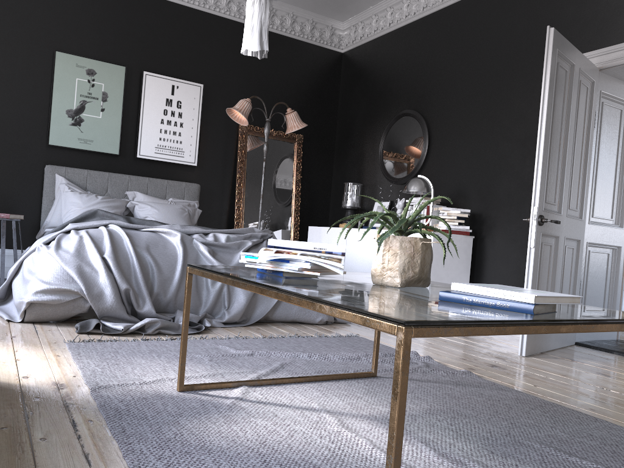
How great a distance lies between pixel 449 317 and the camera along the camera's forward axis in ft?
4.10

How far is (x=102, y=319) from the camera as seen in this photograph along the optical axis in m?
3.69

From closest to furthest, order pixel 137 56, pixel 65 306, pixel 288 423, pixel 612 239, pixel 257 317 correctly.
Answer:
pixel 288 423
pixel 65 306
pixel 257 317
pixel 612 239
pixel 137 56

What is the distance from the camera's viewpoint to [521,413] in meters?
2.46

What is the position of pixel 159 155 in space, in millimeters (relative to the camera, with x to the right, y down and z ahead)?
(-1890, -1115, 6717)

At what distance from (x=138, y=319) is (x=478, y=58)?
4.40 m

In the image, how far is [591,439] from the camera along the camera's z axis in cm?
218

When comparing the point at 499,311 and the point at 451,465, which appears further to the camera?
the point at 451,465

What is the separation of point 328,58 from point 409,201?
645cm

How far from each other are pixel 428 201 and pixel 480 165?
3.98 metres

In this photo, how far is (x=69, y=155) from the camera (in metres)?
6.24

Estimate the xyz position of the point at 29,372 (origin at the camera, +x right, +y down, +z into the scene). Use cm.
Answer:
(-130, 59, 249)

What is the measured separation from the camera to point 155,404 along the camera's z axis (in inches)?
85.4

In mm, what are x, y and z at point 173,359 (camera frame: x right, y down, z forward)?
(-750, 621, 2935)

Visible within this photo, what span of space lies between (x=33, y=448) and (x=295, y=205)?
241 inches

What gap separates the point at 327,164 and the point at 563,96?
4275 millimetres

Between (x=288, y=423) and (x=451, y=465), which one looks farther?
(x=288, y=423)

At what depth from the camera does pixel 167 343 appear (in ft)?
10.9

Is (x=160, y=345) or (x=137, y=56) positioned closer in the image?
(x=160, y=345)

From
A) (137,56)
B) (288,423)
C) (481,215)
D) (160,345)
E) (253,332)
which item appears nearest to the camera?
(288,423)

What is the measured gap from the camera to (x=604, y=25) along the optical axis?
459 cm

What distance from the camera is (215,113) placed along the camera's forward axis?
7.11 meters

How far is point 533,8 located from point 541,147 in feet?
7.01
